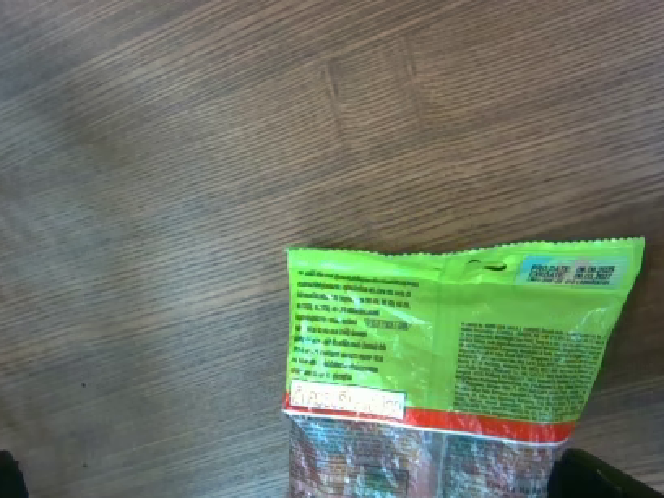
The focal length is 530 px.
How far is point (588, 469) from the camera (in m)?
0.083
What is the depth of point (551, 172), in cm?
23.3
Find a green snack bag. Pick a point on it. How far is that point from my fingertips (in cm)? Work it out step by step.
Where the fingertips would meet: pixel (285, 480), depth ≈ 9.5 cm
Green snack bag: pixel (448, 343), depth ≈ 22.1 cm
Ahead = object depth − fingertip depth = 22.1 − 9.5 = 12.6 cm
Right of the fingertips ≈ 6.7 cm
Down from the fingertips ≈ -1.3 cm
Straight-line distance = √(ahead² + right² + down²) = √(12.6² + 6.7² + (-1.3)²) = 14.3 cm
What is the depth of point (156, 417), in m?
0.274
